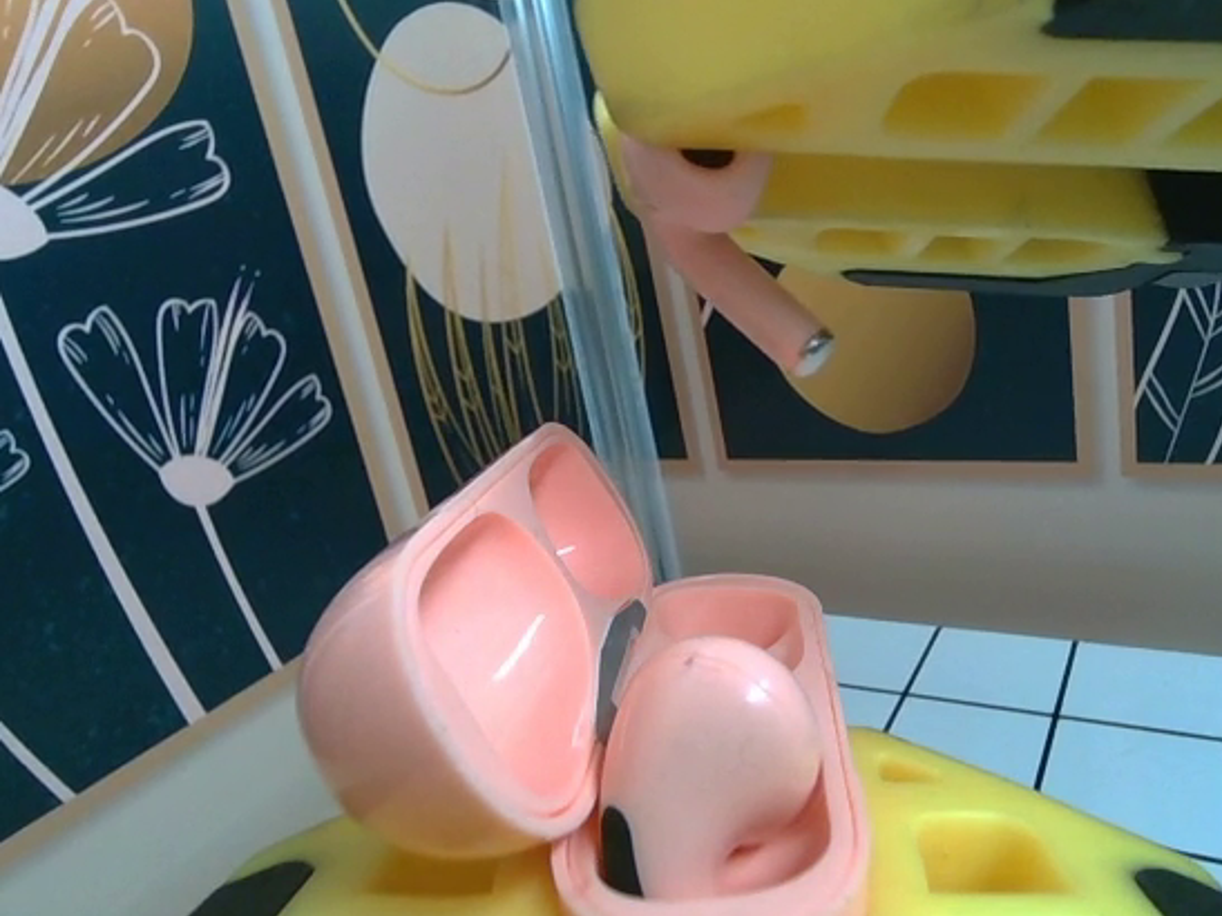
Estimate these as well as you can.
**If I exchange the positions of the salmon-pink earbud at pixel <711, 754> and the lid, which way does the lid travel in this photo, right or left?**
Right.

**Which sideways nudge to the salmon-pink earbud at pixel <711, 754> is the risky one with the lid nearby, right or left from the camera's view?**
Left.

